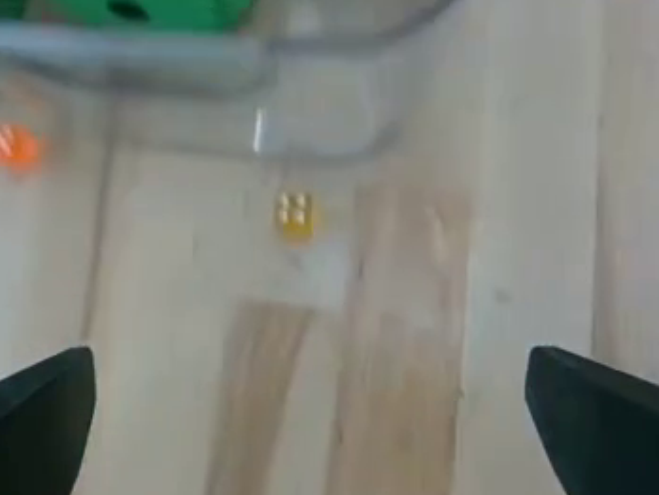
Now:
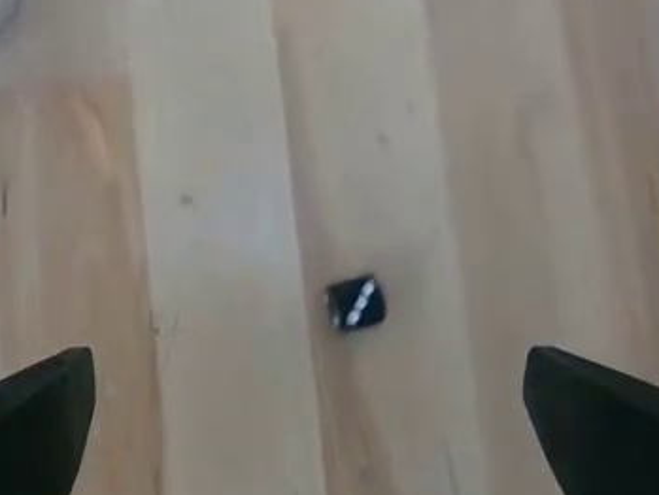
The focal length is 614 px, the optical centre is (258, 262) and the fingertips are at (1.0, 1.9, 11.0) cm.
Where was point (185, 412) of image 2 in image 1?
[473, 465]
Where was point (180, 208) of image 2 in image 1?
[497, 304]
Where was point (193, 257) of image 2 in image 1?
[500, 343]
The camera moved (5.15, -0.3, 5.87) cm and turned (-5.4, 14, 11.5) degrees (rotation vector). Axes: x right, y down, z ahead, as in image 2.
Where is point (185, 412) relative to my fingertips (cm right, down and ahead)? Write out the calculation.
Same point in image 1: (473, 465)
Lens distortion: small
Corrected for the turn = (473, 465) rotated by (5.4, -14, -11.5) degrees = (340, 365)
Disparity in x = 340 - 185 = 155 px
Pixels from centre = 340 - 258 = 82 px
Depth = (focal length × move right - pixels from centre × move ahead) / disparity = (614 × 5.15 - 82 × 5.87) / 155 = (3162.1 - 481.34) / 155 = 2680.76 / 155 = 17.3 cm
Right of the camera = (x - centre x) × depth / focal length = (185 - 258) × 17.3 / 614 = -2.1 cm
Down from the camera = (y - centre y) × depth / focal length = (412 - 262) × 17.3 / 614 = 4.2 cm
Offset = (right, down, depth) - fingertips = (-2.1, 4.2, 17.3) - (1.0, 1.9, 11.0) = (-3.1, 2.3, 6.3) cm
Would closing now pinch that exact spot? no
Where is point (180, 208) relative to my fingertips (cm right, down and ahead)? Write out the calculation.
Same point in image 1: (497, 304)
Lens distortion: small
Corrected for the turn = (497, 304) rotated by (5.4, -14, -11.5) degrees = (335, 214)
Disparity in x = 335 - 180 = 155 px
Pixels from centre = 335 - 258 = 77 px
Depth = (focal length × move right - pixels from centre × move ahead) / disparity = (614 × 5.15 - 77 × 5.87) / 155 = (3162.1 - 451.99) / 155 = 2710.11 / 155 = 17.5 cm
Right of the camera = (x - centre x) × depth / focal length = (180 - 258) × 17.5 / 614 = -2.2 cm
Down from the camera = (y - centre y) × depth / focal length = (208 - 262) × 17.5 / 614 = -1.5 cm
Offset = (right, down, depth) - fingertips = (-2.2, -1.5, 17.5) - (1.0, 1.9, 11.0) = (-3.2, -3.4, 6.5) cm
Would closing now pinch that exact spot? no
